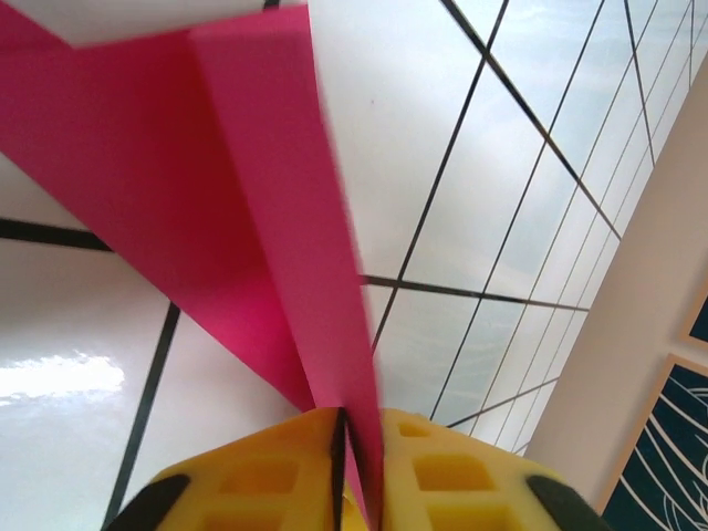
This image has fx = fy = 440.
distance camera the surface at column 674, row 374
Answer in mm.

It's 574 mm away.

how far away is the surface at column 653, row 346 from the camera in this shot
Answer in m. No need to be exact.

0.59 m from the camera.

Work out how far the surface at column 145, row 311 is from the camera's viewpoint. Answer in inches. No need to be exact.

It's roughly 4 in from the lens.

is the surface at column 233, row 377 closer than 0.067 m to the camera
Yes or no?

No.

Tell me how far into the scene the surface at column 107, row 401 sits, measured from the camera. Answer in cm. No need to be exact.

The depth is 11 cm.

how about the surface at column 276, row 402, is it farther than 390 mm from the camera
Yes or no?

No.

